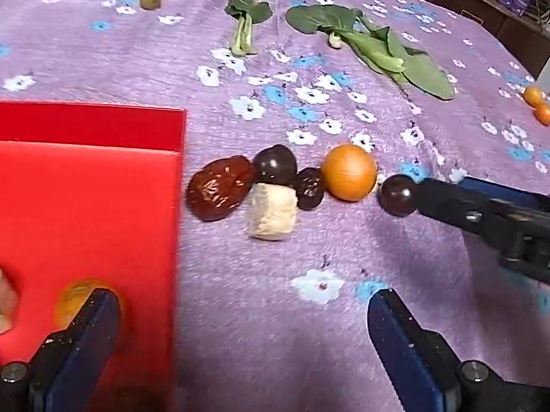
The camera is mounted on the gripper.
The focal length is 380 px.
Input: If the pale chunk and the dark round fruit at (397, 196) were packed into a tray keeping their left-to-right order from the photo, which end would the dark round fruit at (397, 196) go in, right or left?
Output: right
Input: To centre the dark round fruit at (397, 196) in a zoomed-in view, which direction should the view window pan, left or right?
Output: right
